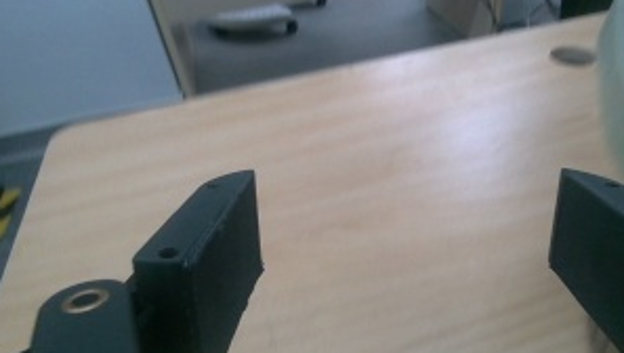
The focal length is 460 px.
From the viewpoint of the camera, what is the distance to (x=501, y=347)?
243mm

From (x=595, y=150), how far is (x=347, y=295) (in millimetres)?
243

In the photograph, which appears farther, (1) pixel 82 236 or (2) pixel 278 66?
(2) pixel 278 66

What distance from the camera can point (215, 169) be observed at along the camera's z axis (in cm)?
39.5

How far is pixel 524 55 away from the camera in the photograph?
0.487m

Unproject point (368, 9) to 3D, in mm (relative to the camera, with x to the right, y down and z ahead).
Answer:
(271, -791, 2129)

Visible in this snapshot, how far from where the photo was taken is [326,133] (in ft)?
1.366

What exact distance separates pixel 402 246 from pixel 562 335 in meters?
0.109

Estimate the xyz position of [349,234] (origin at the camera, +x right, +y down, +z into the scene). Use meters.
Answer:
(0.027, 0.041, 0.321)

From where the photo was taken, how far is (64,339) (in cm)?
5.9

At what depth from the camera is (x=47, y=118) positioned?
151.0 centimetres

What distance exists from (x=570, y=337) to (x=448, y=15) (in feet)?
6.233

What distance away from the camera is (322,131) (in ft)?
1.381

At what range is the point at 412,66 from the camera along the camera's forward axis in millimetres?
495

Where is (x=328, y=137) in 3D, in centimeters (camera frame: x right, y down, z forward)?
(1.6, -3.5, 41.2)

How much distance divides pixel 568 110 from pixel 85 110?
4.861 ft

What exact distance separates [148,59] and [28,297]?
50.12 inches

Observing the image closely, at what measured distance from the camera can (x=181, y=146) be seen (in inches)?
16.88

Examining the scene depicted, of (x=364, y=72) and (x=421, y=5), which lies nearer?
(x=364, y=72)

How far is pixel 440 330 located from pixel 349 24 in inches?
76.42

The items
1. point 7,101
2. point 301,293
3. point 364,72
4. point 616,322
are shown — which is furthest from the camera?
point 7,101

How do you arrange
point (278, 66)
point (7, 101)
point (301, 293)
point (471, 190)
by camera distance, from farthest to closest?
1. point (278, 66)
2. point (7, 101)
3. point (471, 190)
4. point (301, 293)

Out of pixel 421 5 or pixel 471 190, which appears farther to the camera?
pixel 421 5
